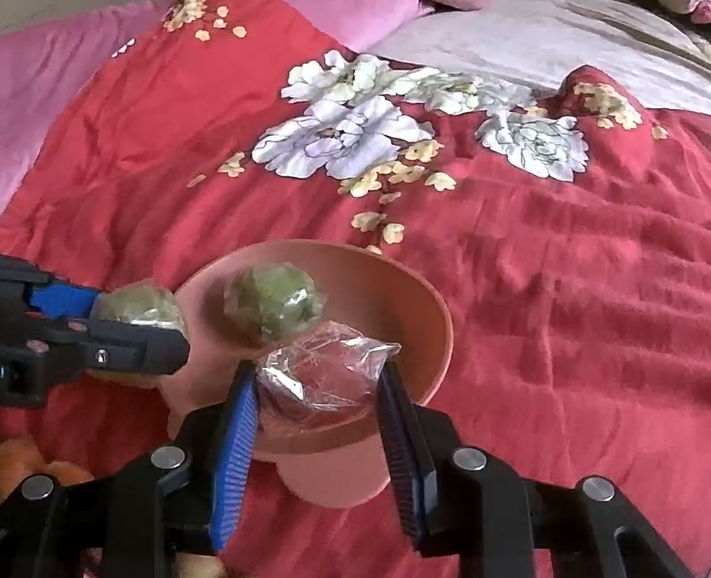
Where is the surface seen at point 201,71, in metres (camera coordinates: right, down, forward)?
(-0.163, -0.234, 0.410)

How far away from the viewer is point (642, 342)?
0.19 m

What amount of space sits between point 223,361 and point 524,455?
159 millimetres

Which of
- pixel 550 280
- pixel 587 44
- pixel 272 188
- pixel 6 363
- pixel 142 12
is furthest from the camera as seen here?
pixel 587 44

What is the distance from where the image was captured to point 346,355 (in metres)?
0.11

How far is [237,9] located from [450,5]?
0.66 metres

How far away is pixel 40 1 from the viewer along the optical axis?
1480 millimetres

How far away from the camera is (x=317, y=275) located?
253 mm

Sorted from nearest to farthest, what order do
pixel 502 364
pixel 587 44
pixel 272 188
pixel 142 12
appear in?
pixel 502 364
pixel 272 188
pixel 142 12
pixel 587 44

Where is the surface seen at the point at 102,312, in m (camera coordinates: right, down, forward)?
(-0.102, 0.011, 0.158)

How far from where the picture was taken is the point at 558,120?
349 mm

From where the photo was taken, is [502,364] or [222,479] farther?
[502,364]

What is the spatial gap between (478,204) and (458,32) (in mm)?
618

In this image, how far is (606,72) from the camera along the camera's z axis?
0.55m

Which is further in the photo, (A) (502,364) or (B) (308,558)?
(A) (502,364)

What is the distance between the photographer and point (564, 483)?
0.15 metres

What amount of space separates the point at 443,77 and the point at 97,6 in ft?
8.09

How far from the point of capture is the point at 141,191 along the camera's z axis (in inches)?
13.46

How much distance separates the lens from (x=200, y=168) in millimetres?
363

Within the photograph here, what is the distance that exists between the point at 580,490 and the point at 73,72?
0.54 metres

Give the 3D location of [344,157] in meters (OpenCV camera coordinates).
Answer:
(-0.008, -0.107, 0.348)

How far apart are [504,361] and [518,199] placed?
0.414 feet

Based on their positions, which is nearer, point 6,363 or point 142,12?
point 6,363
